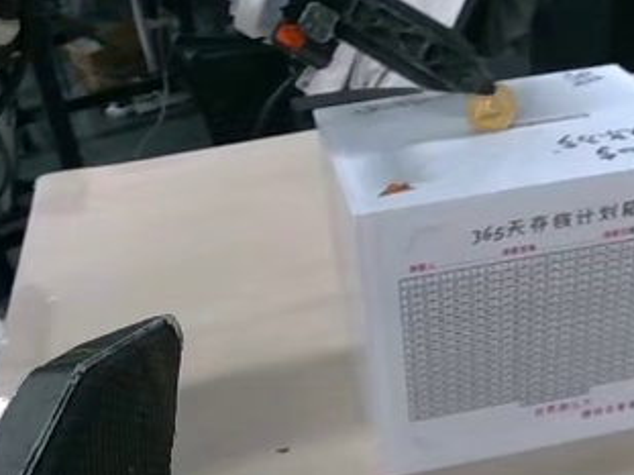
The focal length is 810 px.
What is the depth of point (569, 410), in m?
0.376
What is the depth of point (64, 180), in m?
0.660
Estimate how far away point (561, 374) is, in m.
0.364
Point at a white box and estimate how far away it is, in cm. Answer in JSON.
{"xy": [522, 261], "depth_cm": 33.5}
